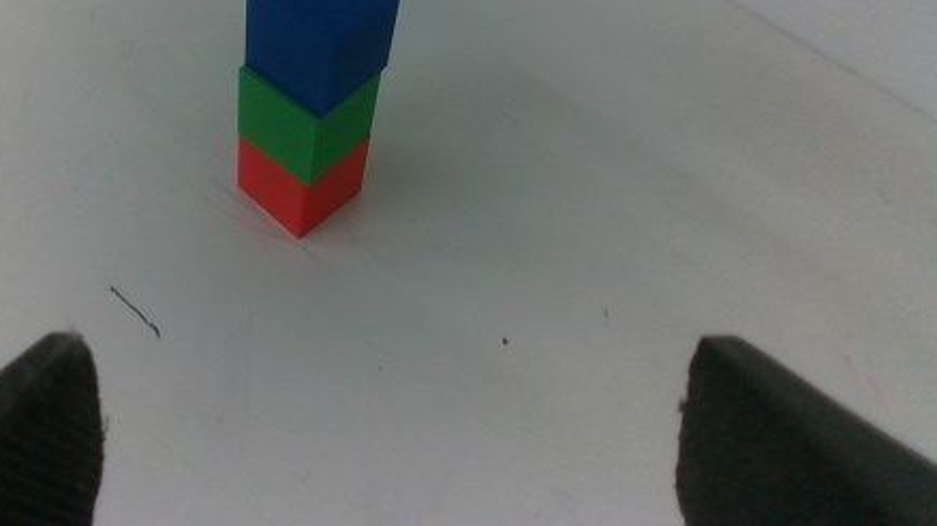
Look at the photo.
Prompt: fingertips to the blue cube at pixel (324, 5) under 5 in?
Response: No.

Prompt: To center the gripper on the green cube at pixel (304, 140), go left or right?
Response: The answer is left.

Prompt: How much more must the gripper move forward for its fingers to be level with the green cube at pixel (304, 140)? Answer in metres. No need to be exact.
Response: 0.33 m from the fingertips.

